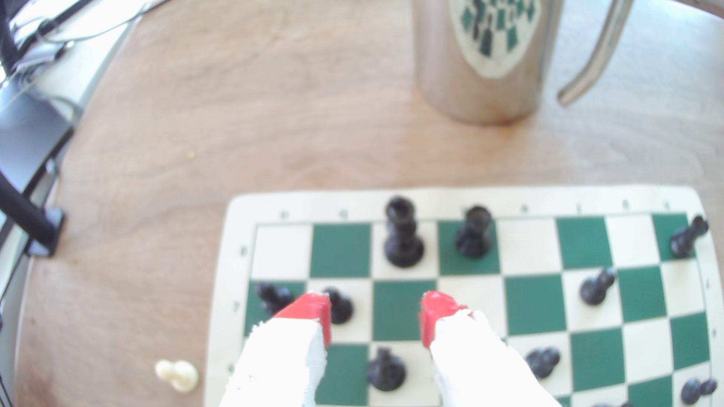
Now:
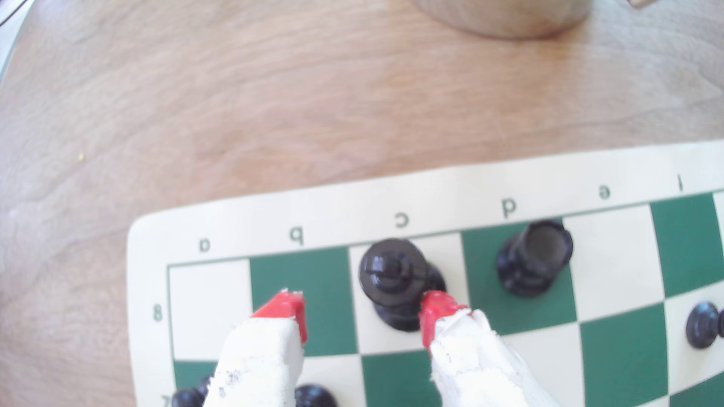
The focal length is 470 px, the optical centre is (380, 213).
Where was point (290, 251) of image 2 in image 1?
[338, 222]
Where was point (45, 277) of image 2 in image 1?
[144, 227]
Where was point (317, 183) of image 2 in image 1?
[359, 189]
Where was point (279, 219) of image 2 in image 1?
[334, 205]
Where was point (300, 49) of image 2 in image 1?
[356, 117]
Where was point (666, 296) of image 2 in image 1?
[564, 269]
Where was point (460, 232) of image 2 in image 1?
[437, 221]
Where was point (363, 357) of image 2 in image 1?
[374, 281]
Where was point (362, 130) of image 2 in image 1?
[388, 165]
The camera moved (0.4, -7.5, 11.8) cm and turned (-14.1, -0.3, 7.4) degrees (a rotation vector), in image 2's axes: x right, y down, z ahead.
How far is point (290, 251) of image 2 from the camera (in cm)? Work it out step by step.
Match in image 1: (338, 222)
Lens distortion: small
Corrected for the turn = (338, 222) rotated by (14.1, 0.3, -7.4) degrees = (333, 110)
Disparity in y = 110 - 251 = -141 px
Pixels from centre = 110 - 213 = -103 px
Depth = (focal length * move down - pixels from centre * move ahead) / disparity = (470 * (-7.5) - (-103) * 11.8) / (-141) = (-3525 - (-1215.4)) / (-141) = -2309.6 / (-141) = 16.4 cm
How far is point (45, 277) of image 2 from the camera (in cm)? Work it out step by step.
Match in image 1: (144, 227)
Lens distortion: too large to triangulate
Depth by eye: about 17.9 cm
